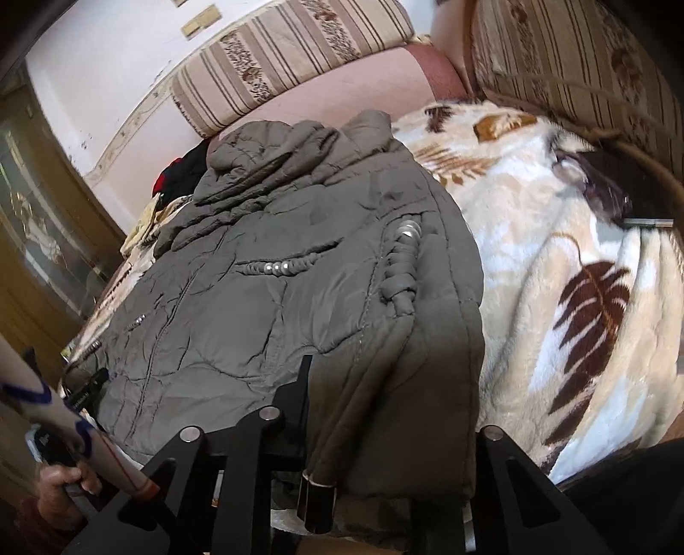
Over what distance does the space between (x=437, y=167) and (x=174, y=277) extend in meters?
0.374

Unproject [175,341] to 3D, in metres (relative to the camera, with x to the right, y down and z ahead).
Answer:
(-0.143, 0.042, 0.198)

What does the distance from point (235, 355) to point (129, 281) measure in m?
0.590

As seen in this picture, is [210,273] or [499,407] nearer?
[499,407]

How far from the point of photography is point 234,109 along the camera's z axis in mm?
613

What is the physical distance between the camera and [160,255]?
44.5 centimetres

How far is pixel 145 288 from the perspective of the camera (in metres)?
0.359

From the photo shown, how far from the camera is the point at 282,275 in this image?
0.201 m

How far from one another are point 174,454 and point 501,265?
18.1 centimetres

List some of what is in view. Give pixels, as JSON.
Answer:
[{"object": "striped cushion", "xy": [278, 56]}]

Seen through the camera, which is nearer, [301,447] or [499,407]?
[301,447]

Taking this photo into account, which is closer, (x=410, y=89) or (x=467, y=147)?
(x=467, y=147)

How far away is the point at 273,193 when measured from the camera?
34.4cm

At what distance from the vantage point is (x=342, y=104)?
1.817 ft

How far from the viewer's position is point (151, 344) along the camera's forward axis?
215 mm

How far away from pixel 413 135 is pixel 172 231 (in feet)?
1.531

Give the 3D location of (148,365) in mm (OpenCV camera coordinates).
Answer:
(-178, 67, 194)

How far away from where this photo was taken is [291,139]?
1.144ft
